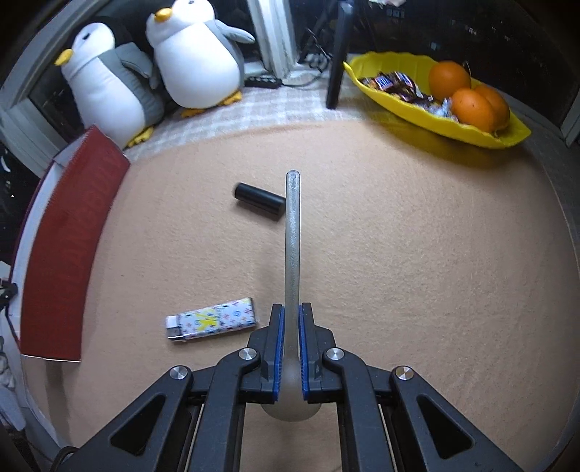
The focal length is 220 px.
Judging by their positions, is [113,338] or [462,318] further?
[113,338]

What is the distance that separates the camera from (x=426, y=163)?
0.643 feet

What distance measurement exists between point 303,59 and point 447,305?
41.0 centimetres

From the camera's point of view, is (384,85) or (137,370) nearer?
(137,370)

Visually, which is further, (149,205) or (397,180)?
(149,205)

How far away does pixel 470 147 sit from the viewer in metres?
0.198

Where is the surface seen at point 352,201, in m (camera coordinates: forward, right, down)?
(0.191, 0.055, -0.045)

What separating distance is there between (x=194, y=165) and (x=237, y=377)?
24.7cm

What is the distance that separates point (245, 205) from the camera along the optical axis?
0.672 ft

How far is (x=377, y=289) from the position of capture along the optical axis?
0.162m

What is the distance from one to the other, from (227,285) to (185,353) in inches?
2.85

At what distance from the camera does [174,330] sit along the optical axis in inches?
6.36

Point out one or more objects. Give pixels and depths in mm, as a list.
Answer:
- yellow tray (405, 108): 172 mm
- metal spoon (291, 236): 124 mm
- patterned lighter (210, 322): 160 mm
- black cylinder (258, 200): 190 mm

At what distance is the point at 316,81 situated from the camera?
0.274 m

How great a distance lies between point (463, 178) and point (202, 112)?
376mm

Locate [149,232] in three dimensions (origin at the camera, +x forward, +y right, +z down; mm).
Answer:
(214, -159, -22)

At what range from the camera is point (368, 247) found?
0.175 meters

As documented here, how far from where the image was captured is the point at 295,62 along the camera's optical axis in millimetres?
282
